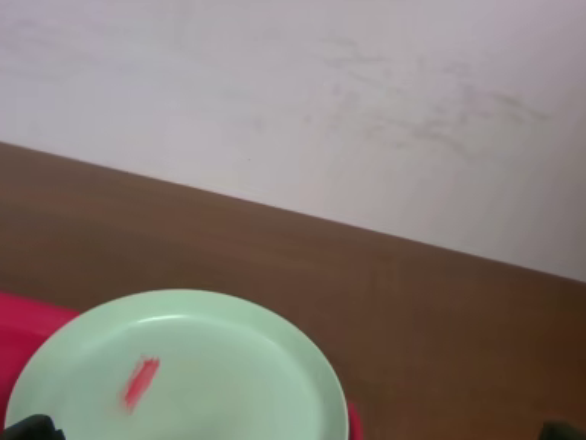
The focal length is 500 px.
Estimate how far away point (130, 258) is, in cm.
45.6
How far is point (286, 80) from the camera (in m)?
0.557
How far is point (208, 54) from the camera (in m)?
0.549
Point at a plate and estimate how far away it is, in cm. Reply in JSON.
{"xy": [185, 387], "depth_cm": 31.3}
